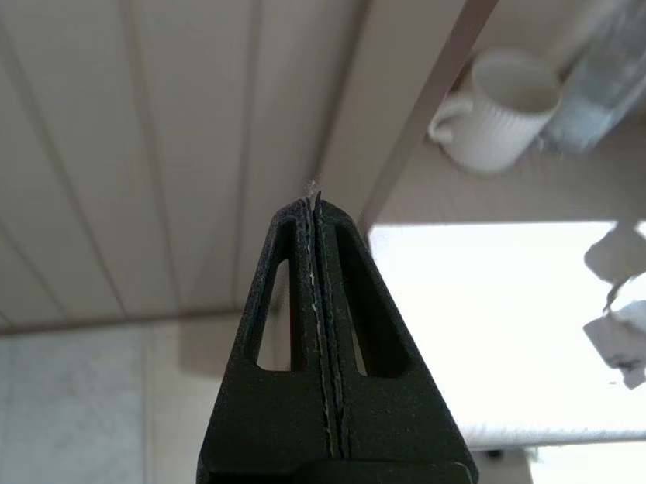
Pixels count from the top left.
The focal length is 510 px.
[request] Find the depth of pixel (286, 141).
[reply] Looks like 686 millimeters.
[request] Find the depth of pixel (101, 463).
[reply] Looks like 1043 millimeters.
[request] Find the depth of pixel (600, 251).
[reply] Looks like 546 millimeters.
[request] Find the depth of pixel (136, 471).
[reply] Looks like 1050 millimeters.
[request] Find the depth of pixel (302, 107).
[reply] Looks like 631 millimeters.
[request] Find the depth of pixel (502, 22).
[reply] Looks like 552 millimeters.
